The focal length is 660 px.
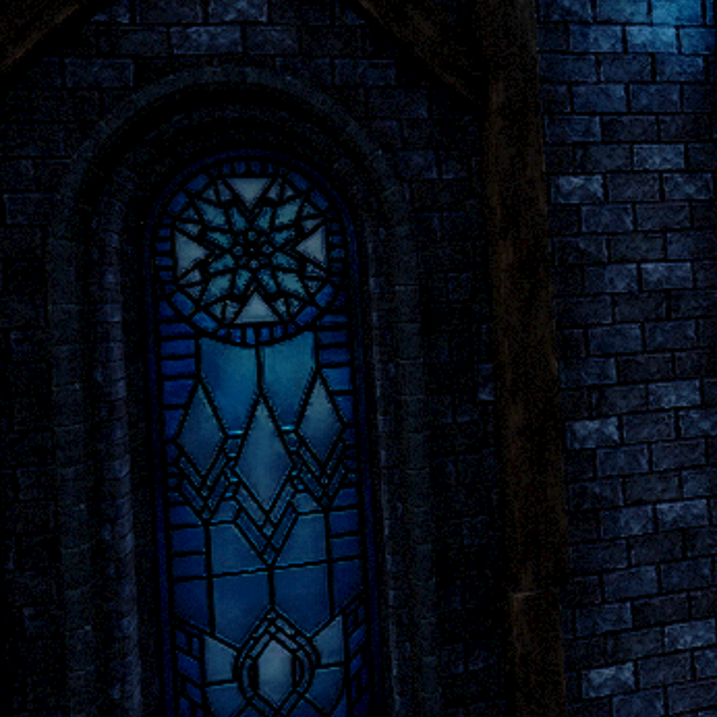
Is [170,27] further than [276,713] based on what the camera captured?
No

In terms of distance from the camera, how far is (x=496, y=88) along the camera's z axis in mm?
3360

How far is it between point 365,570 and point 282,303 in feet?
5.78

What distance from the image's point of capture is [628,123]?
385 cm

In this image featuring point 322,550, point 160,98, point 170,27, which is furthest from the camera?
point 322,550

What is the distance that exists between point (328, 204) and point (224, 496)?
6.24 ft

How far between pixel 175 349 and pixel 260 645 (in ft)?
6.17

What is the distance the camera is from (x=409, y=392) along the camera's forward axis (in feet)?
11.9

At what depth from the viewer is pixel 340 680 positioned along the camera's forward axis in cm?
441

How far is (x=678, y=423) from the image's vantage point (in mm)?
4010

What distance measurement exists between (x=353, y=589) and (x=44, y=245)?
2.70 meters

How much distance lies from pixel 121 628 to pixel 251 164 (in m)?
2.68

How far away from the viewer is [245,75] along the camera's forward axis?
3.43 meters

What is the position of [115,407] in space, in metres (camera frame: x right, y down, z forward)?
(-1.26, 0.23, 3.75)

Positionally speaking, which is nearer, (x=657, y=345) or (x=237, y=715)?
(x=657, y=345)

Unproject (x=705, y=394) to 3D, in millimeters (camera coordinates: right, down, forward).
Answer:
(2205, 225, 4010)

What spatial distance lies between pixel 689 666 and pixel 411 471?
7.38 feet

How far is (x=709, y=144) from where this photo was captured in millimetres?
3887

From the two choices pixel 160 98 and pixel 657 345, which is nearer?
pixel 160 98

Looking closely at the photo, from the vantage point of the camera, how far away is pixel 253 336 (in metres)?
4.21

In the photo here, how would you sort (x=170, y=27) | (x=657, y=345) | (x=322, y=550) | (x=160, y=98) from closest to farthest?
(x=160, y=98) < (x=170, y=27) < (x=657, y=345) < (x=322, y=550)

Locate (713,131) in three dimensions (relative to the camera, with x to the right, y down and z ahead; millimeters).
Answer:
(2279, -1458, 3882)

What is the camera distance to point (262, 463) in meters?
4.28
